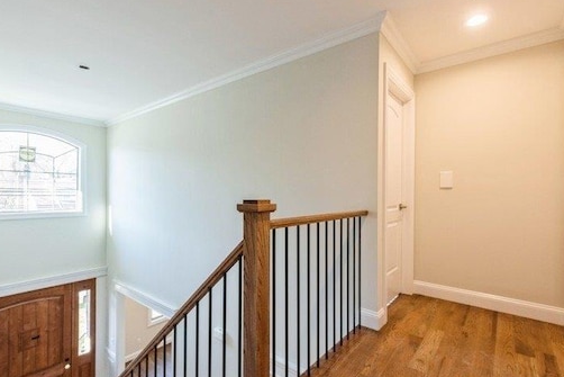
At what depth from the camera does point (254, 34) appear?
98.6 inches

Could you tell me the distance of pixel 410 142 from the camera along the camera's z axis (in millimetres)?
3097

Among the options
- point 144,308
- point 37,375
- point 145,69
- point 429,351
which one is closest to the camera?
point 429,351

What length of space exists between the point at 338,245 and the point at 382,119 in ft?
3.35

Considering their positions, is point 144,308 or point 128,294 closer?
point 128,294

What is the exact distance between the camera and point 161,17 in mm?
2220

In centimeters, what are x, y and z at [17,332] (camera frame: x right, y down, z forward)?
(-403, 219, 433)

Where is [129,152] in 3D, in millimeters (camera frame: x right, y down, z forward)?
(-2476, -582, 4749)

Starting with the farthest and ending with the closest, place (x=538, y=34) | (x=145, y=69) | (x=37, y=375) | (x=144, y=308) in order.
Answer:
(x=144, y=308)
(x=37, y=375)
(x=145, y=69)
(x=538, y=34)

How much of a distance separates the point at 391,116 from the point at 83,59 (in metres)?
2.97

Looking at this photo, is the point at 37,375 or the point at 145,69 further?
the point at 37,375

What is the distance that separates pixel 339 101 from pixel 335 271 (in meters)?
1.33

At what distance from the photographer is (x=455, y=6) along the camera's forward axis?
7.06ft

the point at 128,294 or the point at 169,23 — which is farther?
the point at 128,294

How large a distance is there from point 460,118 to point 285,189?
1.71 m

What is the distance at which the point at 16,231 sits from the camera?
14.0 feet

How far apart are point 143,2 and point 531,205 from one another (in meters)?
3.34

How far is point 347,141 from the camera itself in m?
2.45

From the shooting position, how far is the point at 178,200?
392 centimetres

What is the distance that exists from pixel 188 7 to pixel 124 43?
0.85m

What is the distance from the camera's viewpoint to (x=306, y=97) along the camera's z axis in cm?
271

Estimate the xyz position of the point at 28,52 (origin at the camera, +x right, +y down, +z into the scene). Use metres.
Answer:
(-2.36, -1.26, 2.65)

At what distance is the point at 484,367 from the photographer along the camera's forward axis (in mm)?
1890
